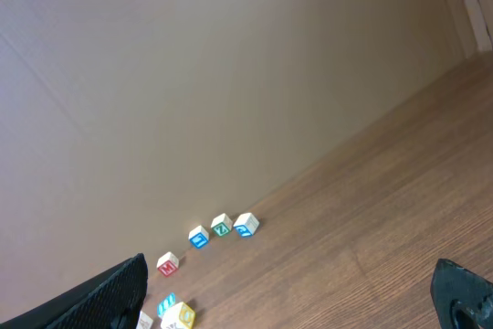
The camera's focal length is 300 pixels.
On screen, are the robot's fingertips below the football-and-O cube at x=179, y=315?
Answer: No.
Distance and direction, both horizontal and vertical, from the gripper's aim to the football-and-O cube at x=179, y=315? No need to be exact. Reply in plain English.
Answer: The end effector points straight at the football-and-O cube at x=179, y=315 after shifting 155 mm left and 294 mm down.
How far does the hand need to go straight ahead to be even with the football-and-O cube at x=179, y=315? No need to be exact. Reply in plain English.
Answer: The axial distance from the jaws to the football-and-O cube at x=179, y=315 is 213 mm.
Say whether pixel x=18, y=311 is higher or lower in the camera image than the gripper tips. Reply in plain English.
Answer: In the camera image, pixel x=18, y=311 appears lower than the gripper tips.
